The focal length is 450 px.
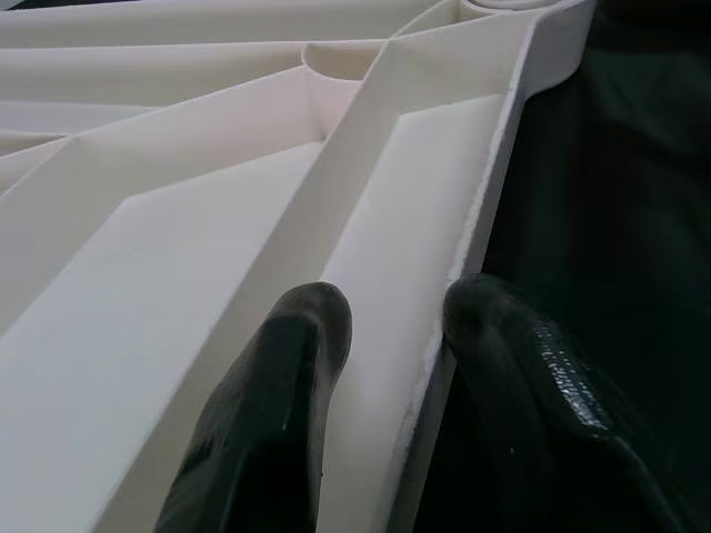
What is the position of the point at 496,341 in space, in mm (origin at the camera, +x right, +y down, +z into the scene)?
(22, 12, 73)

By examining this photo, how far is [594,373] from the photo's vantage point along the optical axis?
6.5 cm

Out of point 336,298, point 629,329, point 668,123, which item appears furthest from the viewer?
point 668,123

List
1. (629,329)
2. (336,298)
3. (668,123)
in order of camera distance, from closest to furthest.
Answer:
(336,298)
(629,329)
(668,123)

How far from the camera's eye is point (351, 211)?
0.611 feet

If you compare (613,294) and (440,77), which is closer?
(613,294)

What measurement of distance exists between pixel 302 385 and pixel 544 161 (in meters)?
0.168

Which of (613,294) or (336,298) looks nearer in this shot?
(336,298)

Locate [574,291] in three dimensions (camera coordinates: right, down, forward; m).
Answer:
(0.073, 0.009, 0.150)

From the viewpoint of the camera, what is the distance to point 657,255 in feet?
0.499

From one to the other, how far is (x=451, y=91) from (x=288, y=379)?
191mm

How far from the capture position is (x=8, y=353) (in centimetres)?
18.5

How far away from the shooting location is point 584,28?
0.210m

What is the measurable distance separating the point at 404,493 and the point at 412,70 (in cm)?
18.9

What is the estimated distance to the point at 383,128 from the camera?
20.7 cm

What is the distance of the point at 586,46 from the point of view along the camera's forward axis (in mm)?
242

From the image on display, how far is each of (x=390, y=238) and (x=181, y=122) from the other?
13.6cm

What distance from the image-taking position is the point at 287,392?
0.202ft

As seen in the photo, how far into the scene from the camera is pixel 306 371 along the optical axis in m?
0.065

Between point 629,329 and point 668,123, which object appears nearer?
point 629,329

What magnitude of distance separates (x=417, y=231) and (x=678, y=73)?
6.33 inches

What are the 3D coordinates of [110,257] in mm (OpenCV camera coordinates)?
(-117, -4, 211)

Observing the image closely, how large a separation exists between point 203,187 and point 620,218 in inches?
7.41
